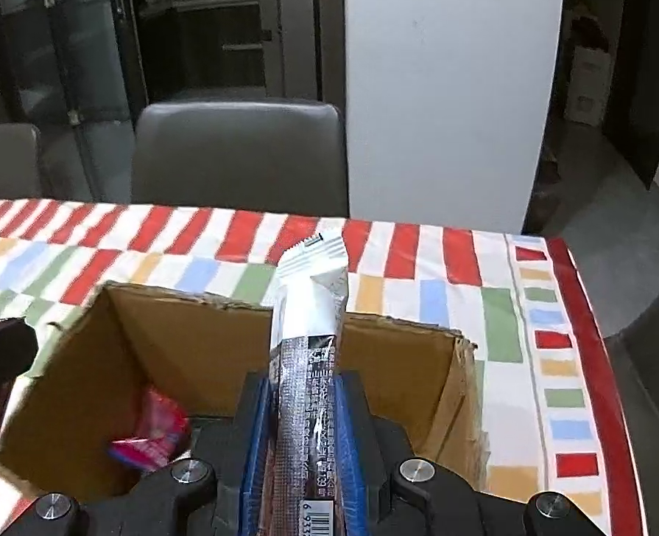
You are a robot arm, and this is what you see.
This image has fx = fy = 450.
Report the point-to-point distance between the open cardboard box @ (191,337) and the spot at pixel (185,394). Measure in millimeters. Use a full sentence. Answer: Taking depth into account, the open cardboard box @ (191,337) and the spot at pixel (185,394) are 75 mm apart.
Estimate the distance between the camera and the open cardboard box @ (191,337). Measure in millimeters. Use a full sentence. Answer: The open cardboard box @ (191,337) is at a depth of 281 mm.
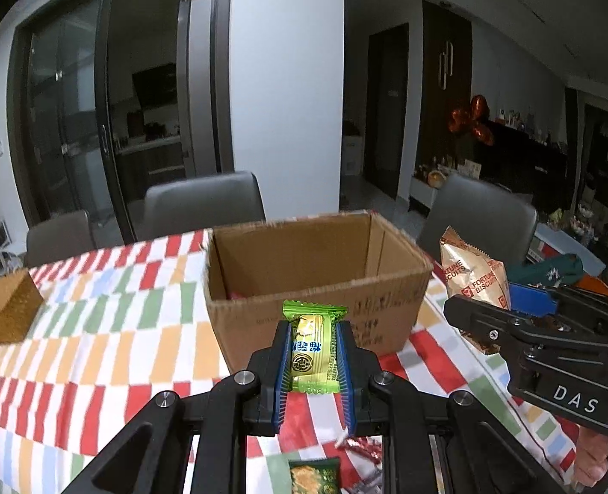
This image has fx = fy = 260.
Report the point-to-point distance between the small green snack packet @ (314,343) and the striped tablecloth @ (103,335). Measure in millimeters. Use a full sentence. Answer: Taking depth into account, the small green snack packet @ (314,343) and the striped tablecloth @ (103,335) are 436 mm apart.
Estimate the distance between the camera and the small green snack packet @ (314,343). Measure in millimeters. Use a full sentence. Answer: The small green snack packet @ (314,343) is at a depth of 109 mm.
